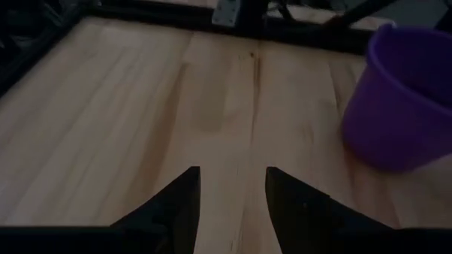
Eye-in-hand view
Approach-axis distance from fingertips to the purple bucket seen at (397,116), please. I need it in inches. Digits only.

6

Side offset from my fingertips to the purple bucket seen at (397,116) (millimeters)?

180 to the right

